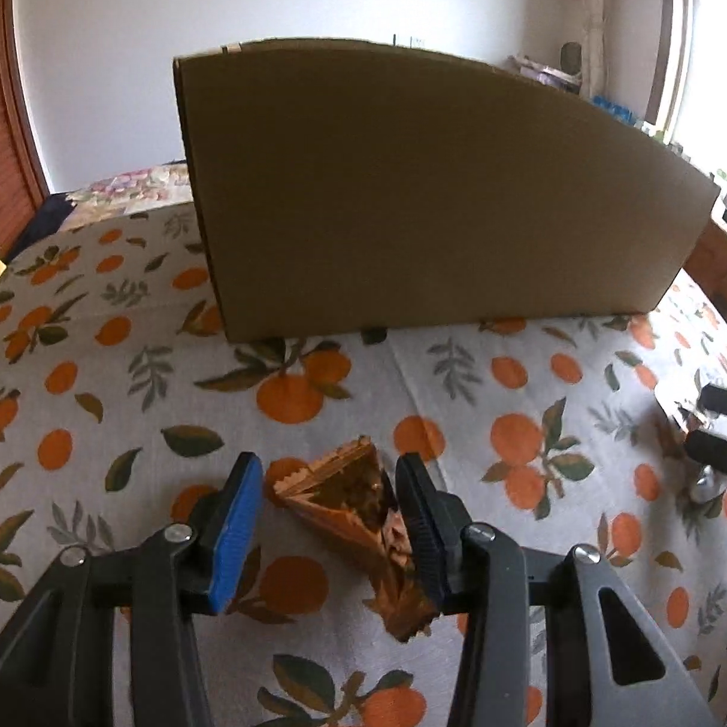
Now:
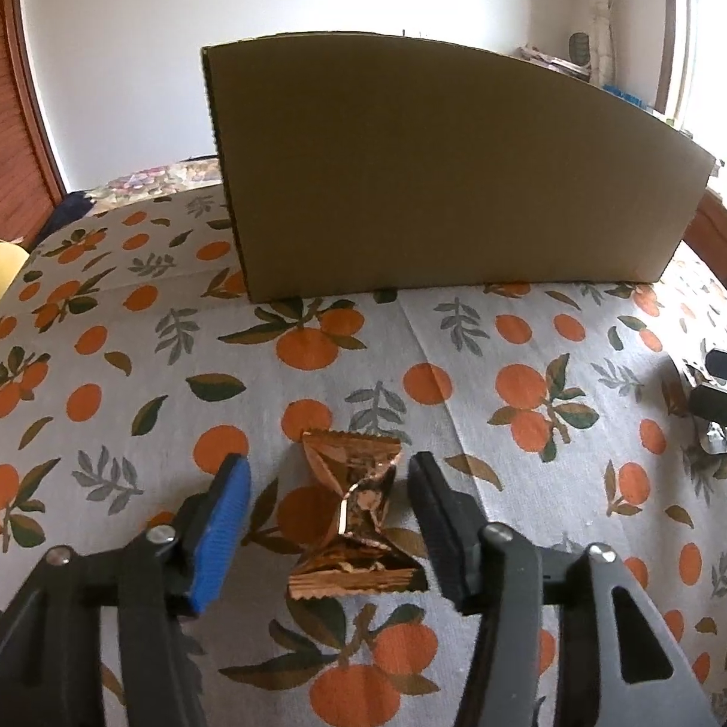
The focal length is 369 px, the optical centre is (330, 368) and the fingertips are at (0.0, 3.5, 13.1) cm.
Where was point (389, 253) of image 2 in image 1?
[381, 291]
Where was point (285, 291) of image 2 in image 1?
[264, 332]
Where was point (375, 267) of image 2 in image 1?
[362, 305]
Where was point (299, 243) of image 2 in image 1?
[283, 282]
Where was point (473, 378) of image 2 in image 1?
[467, 431]
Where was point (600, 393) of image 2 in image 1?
[596, 440]
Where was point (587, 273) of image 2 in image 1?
[584, 305]
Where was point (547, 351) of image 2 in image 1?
[543, 396]
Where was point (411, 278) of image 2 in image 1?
[401, 316]
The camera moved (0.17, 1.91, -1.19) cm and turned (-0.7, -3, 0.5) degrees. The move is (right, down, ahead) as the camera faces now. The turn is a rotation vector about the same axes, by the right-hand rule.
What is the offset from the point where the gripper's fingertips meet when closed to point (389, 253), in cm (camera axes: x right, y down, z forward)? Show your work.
Match in image 1: (381, 291)
Lens distortion: too large to triangulate
Depth by eye ≈ 16.4 cm
Right of the camera ≈ 2.8 cm
Down from the camera ≈ -5.4 cm
From the fingertips = (right, down, depth) - fingertips = (2.8, -5.4, 16.4) - (0.0, 3.5, 13.1) = (2.8, -8.9, 3.3) cm
Is that point where the fingertips would close? no
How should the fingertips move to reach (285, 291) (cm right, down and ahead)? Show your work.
Match in image 1: (264, 332)
Lens distortion: small
Corrected for the turn = (264, 332) rotated by (0.7, 3, -0.5) degrees = (283, 328)
Disparity in y = 328 - 291 = 37 px
Pixels from centre = 328 - 368 = -40 px
Depth = (focal length · move down - pixels from centre · move ahead) / disparity = (369 · 1.91 - (-40) · (-1.19)) / 37 = (704.79 - 47.6) / 37 = 657.19 / 37 = 17.8 cm
Right of the camera = (x - centre x) · depth / focal length = (285 - 330) · 17.8 / 369 = -2.2 cm
Down from the camera = (y - centre y) · depth / focal length = (291 - 368) · 17.8 / 369 = -3.7 cm
From the fingertips = (right, down, depth) - fingertips = (-2.2, -3.7, 17.8) - (0.0, 3.5, 13.1) = (-2.2, -7.2, 4.7) cm
Is that point where the fingertips would close? no
